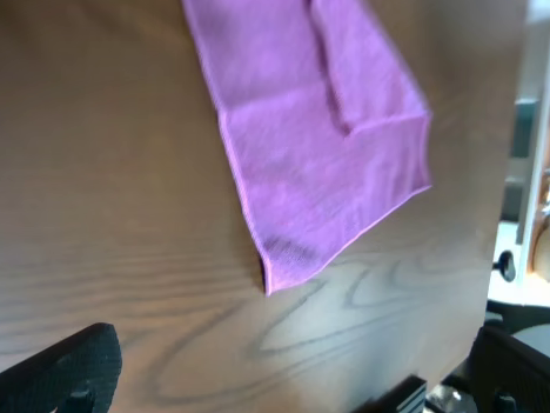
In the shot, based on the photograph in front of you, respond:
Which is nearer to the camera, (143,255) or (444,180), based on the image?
(143,255)

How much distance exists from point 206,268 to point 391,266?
29.2cm

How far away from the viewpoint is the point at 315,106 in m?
0.338

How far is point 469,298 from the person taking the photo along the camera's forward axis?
74.7 cm

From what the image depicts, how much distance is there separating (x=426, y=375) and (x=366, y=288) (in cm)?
30.4

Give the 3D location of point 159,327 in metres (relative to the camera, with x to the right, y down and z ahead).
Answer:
(-0.079, 0.082, 0.262)

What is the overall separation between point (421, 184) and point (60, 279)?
44.1 centimetres

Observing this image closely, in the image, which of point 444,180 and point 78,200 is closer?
point 78,200

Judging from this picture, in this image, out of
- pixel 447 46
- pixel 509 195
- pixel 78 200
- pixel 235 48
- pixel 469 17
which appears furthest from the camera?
pixel 509 195

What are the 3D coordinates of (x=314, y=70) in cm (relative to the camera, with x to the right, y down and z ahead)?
(3.4, -11.8, 32.8)

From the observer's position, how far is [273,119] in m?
0.305

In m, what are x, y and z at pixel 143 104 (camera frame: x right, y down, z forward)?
(-0.079, -0.062, 0.233)

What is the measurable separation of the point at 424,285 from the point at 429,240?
71 mm

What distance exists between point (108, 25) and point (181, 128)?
0.070m

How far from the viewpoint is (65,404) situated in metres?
0.081

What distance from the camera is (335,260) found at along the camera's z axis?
0.398 metres

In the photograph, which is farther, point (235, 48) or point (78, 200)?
point (235, 48)

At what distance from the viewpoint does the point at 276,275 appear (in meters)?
0.330

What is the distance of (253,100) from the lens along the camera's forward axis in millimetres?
288

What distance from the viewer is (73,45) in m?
0.202

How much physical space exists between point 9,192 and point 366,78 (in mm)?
309

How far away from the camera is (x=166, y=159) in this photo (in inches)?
9.78

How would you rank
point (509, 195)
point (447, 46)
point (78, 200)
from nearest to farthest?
point (78, 200) < point (447, 46) < point (509, 195)
